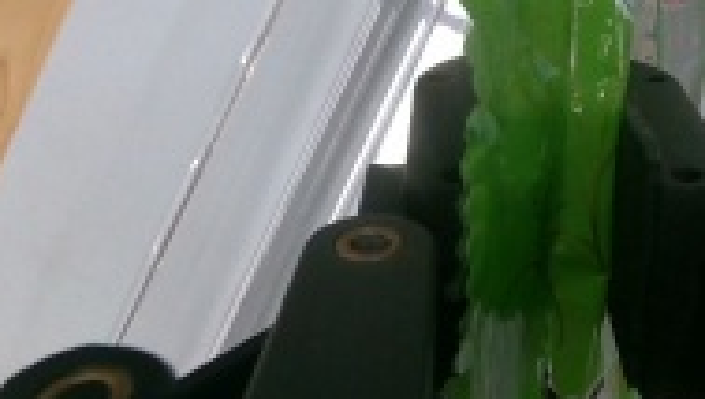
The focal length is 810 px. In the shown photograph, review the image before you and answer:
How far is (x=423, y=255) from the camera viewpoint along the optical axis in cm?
7.8

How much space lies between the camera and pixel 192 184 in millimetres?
269

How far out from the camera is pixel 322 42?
0.259 metres

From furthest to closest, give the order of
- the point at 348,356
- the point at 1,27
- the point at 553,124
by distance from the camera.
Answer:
1. the point at 1,27
2. the point at 553,124
3. the point at 348,356

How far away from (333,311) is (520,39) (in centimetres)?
3.5

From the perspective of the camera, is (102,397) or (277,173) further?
(277,173)

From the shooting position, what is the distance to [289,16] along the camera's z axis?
0.261m

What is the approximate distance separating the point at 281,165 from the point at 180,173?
0.033 m

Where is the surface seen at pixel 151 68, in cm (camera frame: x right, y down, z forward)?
(-6.3, -4.2, 27.1)

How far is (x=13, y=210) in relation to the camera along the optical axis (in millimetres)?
284

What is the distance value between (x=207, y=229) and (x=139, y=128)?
3.9 cm

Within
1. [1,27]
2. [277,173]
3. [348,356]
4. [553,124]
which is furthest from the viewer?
[1,27]

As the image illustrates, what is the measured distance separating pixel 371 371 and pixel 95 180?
0.229 metres

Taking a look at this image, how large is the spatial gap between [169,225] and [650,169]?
8.28 inches

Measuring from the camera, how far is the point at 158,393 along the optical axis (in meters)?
0.066

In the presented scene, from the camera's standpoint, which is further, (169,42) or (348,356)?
(169,42)

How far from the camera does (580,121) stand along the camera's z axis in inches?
3.40

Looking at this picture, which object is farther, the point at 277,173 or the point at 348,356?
the point at 277,173

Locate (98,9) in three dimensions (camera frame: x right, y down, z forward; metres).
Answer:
(-0.080, -0.062, 0.274)

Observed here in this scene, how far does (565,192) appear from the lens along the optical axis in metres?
0.088

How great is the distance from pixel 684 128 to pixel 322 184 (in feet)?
0.588

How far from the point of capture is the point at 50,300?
0.921ft

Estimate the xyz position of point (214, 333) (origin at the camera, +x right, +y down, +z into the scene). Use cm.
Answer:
(-4.2, 4.2, 26.8)
